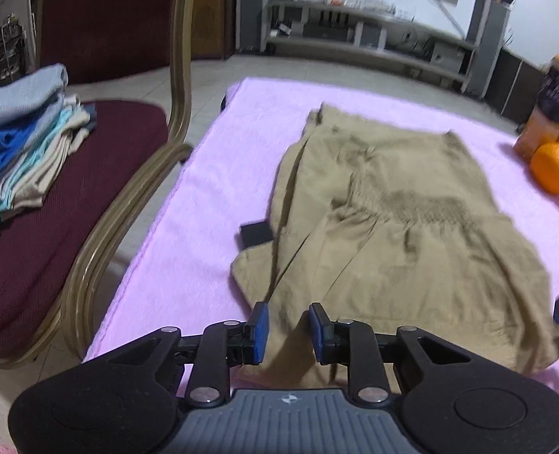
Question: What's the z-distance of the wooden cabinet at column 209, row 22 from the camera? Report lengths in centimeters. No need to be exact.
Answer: Looks like 169 centimeters.

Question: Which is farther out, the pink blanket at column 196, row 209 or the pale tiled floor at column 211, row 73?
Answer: The pale tiled floor sits farther back.

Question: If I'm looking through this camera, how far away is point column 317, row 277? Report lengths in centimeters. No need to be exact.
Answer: About 19 centimeters from the camera.

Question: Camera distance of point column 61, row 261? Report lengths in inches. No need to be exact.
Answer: 7 inches, roughly.

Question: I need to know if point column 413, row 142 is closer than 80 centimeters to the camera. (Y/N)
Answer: Y

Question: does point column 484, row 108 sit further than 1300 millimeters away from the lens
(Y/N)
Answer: Y

